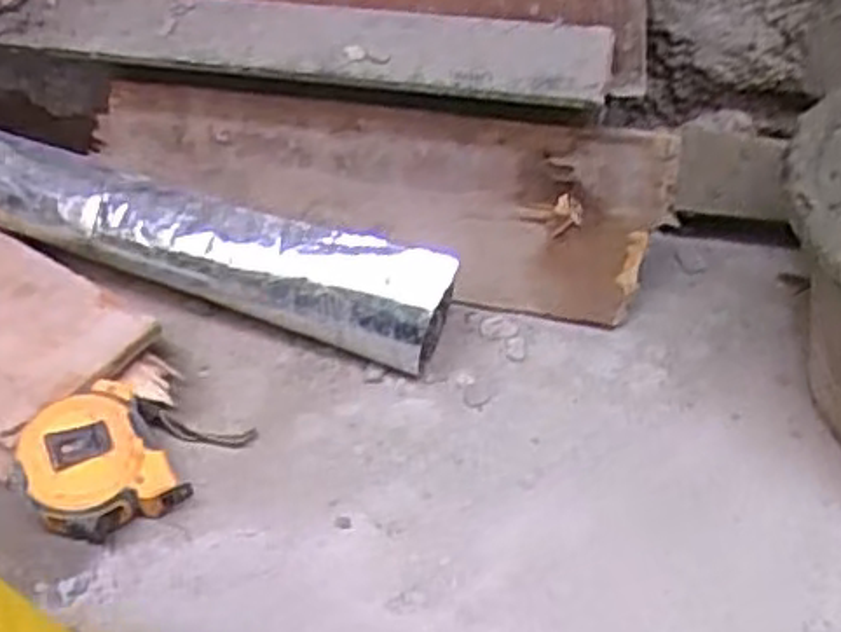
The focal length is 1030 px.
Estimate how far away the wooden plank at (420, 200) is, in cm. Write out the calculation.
Edge pixels: (97, 145), (674, 200)
Physical span: about 38.7 cm
Apparent span = sqrt((674 - 97)^2 + (200 - 145)^2) = 580 px
Distance from the camera = focal length * physical span / apparent span = 1030 * 38.7 / 580 = 68.7 cm
